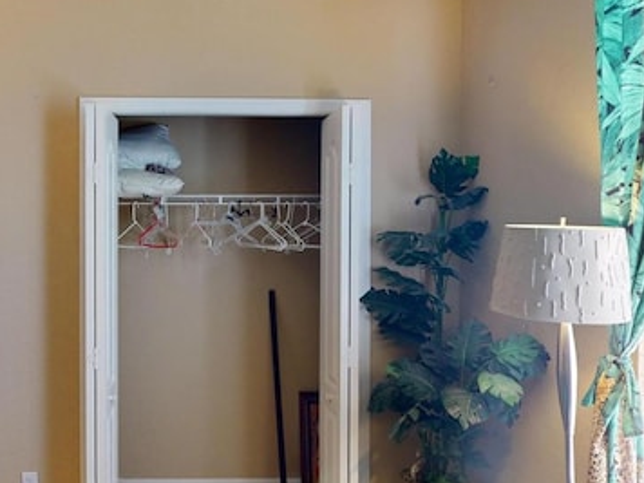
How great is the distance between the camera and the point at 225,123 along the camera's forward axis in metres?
3.16

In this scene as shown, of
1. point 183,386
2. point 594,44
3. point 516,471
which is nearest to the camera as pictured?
point 594,44

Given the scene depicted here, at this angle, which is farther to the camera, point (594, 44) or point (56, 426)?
point (56, 426)

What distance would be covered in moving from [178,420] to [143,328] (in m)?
0.57

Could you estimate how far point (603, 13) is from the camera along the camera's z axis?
1.62 m

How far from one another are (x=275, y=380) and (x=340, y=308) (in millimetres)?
907

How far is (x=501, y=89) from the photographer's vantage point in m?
2.35

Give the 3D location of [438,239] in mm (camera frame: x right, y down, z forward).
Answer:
(477, -5, 2393)

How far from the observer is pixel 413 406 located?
222cm

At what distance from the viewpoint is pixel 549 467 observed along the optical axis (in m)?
2.01

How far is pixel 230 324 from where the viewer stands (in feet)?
10.4

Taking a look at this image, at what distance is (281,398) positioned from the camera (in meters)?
3.16

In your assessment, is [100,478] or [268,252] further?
[268,252]

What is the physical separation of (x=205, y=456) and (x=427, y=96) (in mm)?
2298

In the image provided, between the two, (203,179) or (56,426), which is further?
(203,179)

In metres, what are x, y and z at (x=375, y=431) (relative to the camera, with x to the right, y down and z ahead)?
(0.24, 0.89, 2.59)

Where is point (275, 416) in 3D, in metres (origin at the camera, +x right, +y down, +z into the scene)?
(-0.28, 1.02, 3.18)

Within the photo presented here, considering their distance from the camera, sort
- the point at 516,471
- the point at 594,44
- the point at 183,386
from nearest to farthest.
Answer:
the point at 594,44 < the point at 516,471 < the point at 183,386

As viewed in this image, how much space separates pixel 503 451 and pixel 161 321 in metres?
1.88

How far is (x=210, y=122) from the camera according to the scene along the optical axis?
3146 millimetres

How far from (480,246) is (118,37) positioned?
1886 millimetres

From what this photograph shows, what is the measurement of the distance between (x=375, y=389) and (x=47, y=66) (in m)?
2.07

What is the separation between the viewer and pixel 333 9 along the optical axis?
104 inches
